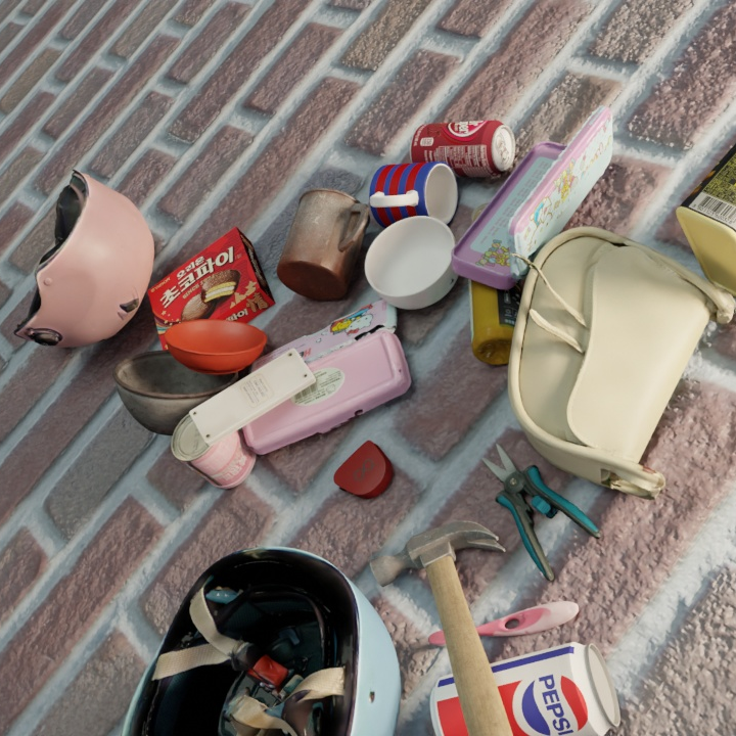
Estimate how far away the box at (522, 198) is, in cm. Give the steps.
Edges: (607, 107), (472, 282)
Real size ~ 22.3 cm
Apparent size = sqrt((607 - 472)**2 + (282 - 107)**2) = 221 px
Focal length ~ 940 px
Distance = focal length * real size / apparent size = 940 * 22.3 / 221 = 94.9 cm
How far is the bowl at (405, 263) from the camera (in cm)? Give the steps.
Edges: (411, 216), (411, 310)
Real size ~ 10.4 cm
Apparent size = 310 - 216 = 94 px
Distance = focal length * real size / apparent size = 940 * 10.4 / 94 = 104.0 cm
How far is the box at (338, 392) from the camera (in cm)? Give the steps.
Edges: (243, 428), (403, 349)
Real size ~ 19.9 cm
Apparent size = sqrt((403 - 243)**2 + (428 - 349)**2) = 178 px
Distance = focal length * real size / apparent size = 940 * 19.9 / 178 = 105.1 cm
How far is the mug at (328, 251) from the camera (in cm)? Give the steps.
Edges: (343, 192), (307, 298)
Real size ~ 13.3 cm
Apparent size = sqrt((343 - 307)**2 + (298 - 192)**2) = 112 px
Distance = focal length * real size / apparent size = 940 * 13.3 / 112 = 111.6 cm
